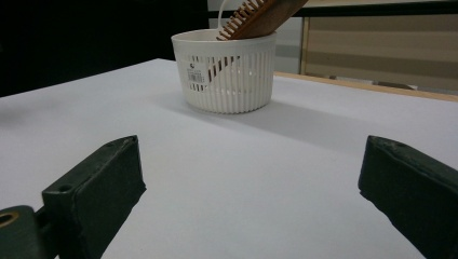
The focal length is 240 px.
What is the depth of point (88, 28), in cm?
129.1
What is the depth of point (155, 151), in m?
0.26
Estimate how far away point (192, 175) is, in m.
0.22
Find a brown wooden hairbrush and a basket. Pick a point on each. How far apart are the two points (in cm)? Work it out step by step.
Brown wooden hairbrush: at (259, 15), depth ≈ 25.8 cm
Basket: at (225, 67), depth ≈ 29.9 cm
Difference across the image ≈ 6.1 cm
Depth difference = 29.9 − 25.8 = 4.1 cm
Total distance = √(difference across the image² + depth difference²) = √(6.1² + 4.1²) = 7.3 cm
